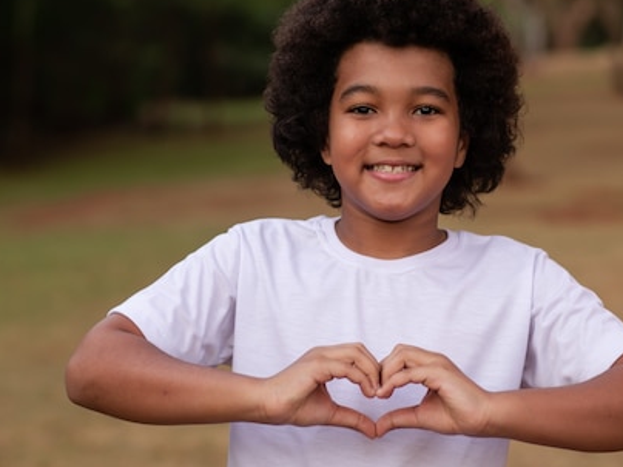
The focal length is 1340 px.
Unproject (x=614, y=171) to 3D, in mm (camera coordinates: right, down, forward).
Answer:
(3862, -786, 16931)

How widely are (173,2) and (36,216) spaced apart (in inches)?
519

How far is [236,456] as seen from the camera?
206 cm

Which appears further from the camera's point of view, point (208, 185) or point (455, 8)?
point (208, 185)

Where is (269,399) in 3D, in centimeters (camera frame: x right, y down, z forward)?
(-6, 22, 178)

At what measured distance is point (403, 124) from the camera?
2.05 metres

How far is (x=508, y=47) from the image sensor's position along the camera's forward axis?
2.25 metres

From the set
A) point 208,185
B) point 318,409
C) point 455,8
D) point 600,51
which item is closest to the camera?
point 318,409

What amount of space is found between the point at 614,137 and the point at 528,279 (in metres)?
20.9

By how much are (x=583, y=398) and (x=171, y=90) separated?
33.6 meters

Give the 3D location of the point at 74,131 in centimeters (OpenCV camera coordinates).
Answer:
(-511, -220, 2930)

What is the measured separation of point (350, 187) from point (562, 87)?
39.2 metres

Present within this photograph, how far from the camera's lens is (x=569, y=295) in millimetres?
2001

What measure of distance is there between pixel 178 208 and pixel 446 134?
43.9ft

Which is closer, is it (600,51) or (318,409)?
(318,409)

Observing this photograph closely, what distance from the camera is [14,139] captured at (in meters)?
22.8

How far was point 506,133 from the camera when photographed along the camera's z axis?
7.61ft

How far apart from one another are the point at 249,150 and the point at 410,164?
22.7 metres

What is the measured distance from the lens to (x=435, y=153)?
81.3 inches

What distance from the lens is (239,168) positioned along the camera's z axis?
20764 mm

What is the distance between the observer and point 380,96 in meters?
2.06

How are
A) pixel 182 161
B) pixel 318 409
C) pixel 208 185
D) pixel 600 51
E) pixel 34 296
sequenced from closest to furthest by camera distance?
1. pixel 318 409
2. pixel 34 296
3. pixel 208 185
4. pixel 182 161
5. pixel 600 51

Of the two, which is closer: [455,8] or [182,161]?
[455,8]
